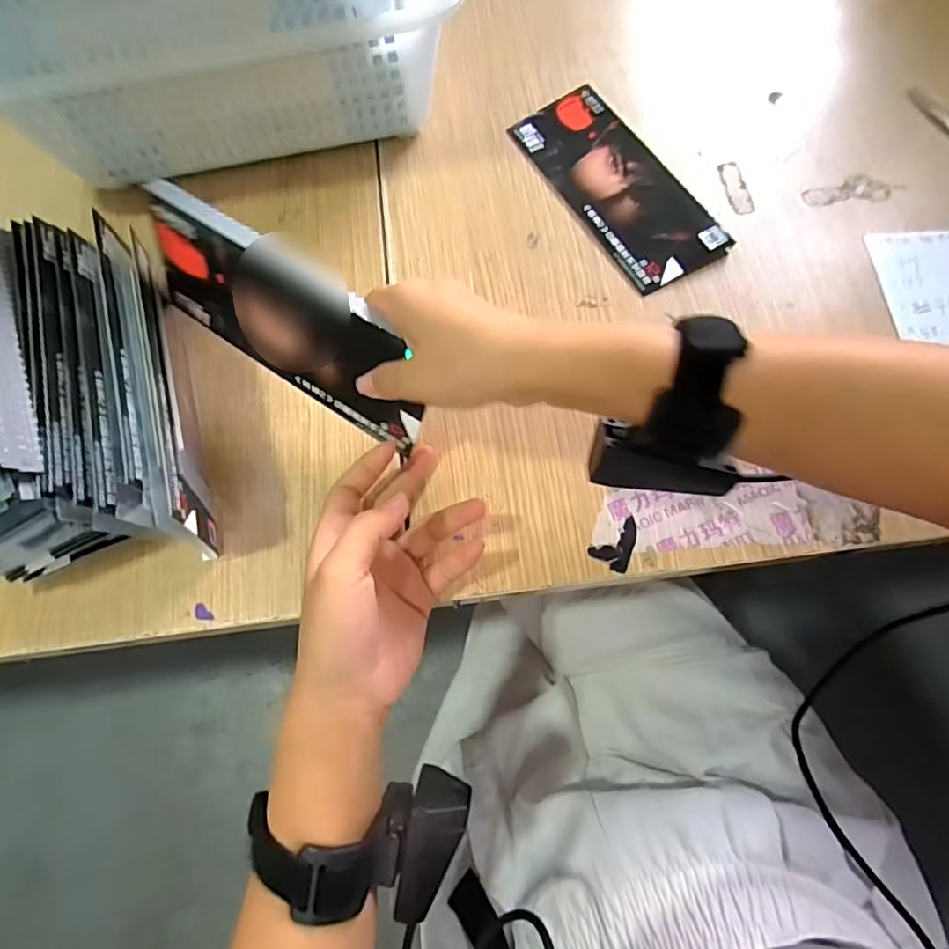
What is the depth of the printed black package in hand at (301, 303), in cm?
30.9
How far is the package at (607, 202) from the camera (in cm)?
40.9
